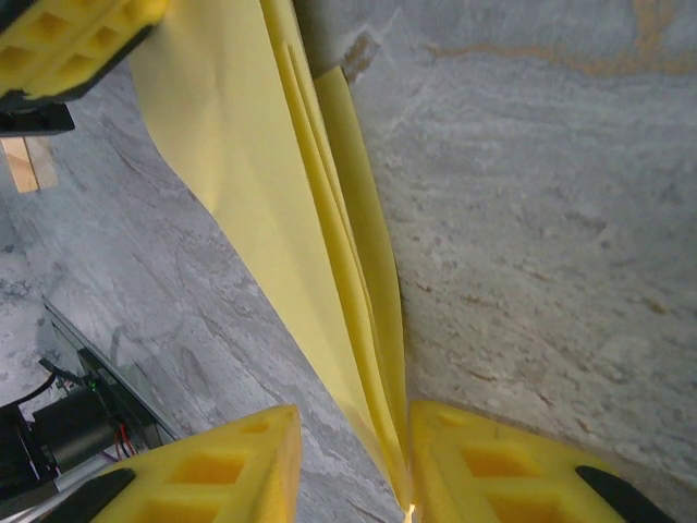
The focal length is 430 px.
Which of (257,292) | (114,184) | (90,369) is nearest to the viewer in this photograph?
(257,292)

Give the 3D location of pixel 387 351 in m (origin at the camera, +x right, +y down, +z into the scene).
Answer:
(0.008, 0.020, 0.095)

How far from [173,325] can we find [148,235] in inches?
1.93

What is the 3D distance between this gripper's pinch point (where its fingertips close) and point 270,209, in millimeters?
55

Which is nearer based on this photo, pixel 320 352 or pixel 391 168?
pixel 391 168

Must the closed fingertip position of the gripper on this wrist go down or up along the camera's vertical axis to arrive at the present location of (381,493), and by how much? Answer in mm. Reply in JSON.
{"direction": "down", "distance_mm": 35}

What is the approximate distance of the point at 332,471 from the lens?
0.147 meters

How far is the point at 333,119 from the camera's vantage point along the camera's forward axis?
0.289ft

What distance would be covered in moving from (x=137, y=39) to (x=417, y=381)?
0.399 ft

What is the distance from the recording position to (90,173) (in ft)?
0.757

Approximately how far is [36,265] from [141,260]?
1.433ft

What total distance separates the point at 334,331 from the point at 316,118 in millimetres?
49

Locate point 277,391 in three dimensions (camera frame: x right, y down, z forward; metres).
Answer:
(-0.027, 0.048, 0.156)

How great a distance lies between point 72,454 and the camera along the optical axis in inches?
14.56

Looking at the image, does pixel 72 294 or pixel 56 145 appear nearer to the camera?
pixel 56 145

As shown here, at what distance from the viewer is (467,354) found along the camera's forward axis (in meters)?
0.086

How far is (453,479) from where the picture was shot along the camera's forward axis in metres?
0.062

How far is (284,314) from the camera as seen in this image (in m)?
0.120

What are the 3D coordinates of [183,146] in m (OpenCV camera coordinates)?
(-0.053, -0.037, 0.134)

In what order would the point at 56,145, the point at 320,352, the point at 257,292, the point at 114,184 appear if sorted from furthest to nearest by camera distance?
the point at 56,145
the point at 114,184
the point at 257,292
the point at 320,352

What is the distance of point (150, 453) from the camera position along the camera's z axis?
0.070 metres

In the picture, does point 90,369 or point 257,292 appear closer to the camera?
point 257,292

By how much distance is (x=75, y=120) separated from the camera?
0.710ft

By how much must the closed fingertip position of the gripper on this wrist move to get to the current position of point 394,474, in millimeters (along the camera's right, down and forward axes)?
(9, 12, 2)

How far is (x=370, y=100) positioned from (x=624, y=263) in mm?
51

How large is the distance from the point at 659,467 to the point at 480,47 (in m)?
0.071

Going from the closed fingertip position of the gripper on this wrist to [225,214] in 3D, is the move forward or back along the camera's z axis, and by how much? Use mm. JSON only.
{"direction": "forward", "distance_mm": 34}
